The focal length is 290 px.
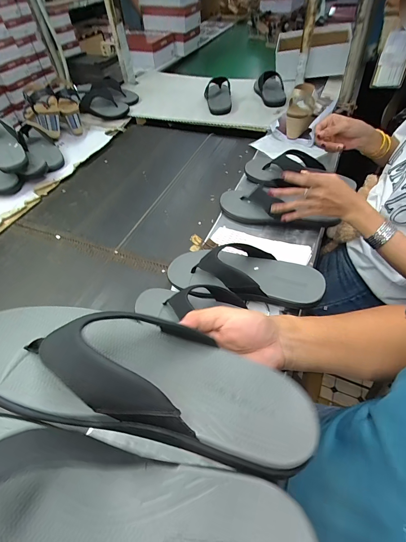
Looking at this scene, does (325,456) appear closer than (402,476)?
No

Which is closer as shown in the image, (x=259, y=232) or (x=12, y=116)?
(x=259, y=232)

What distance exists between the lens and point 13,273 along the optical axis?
67.0 centimetres

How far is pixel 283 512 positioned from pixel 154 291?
410 mm

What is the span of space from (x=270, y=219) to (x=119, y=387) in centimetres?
55.3

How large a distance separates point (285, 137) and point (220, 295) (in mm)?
700

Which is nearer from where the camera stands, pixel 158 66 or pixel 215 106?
pixel 215 106

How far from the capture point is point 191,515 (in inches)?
6.98

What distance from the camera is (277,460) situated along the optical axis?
19.6 cm

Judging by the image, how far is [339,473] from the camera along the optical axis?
27.6 cm

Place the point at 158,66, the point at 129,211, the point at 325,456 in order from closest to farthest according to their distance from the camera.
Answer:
the point at 325,456, the point at 129,211, the point at 158,66

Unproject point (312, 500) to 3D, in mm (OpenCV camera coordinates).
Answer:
(109, 229, 291)

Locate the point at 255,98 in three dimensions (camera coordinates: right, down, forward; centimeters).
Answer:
(21.6, -70.6, 119.0)

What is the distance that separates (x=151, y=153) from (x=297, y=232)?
0.598 metres

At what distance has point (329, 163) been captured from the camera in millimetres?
855

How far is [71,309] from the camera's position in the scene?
28.9cm

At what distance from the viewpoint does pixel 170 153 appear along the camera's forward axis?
3.266ft

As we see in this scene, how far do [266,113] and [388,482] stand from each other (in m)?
1.136

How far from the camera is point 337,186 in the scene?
58.2cm

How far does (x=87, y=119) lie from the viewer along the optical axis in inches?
46.30

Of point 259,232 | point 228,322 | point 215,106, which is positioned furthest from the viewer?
point 215,106

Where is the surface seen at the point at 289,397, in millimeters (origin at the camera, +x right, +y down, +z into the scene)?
(72, 105, 242)

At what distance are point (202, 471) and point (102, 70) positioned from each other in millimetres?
1708
